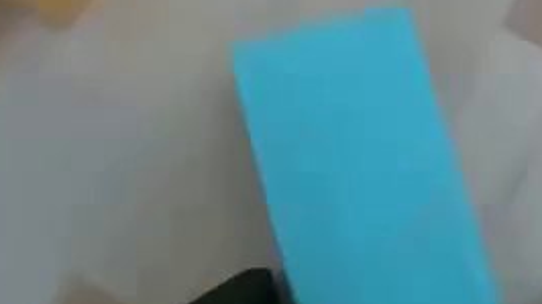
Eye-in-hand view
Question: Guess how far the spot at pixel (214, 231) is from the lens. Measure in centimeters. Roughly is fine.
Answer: 11 centimeters

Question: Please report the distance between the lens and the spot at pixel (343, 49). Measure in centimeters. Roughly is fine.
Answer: 10 centimeters

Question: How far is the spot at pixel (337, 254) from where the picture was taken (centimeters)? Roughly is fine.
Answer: 9 centimeters

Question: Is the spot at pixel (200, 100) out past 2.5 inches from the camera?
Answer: Yes

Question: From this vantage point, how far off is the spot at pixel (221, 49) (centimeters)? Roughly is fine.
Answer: 12 centimeters

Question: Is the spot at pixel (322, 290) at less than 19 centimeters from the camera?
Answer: Yes

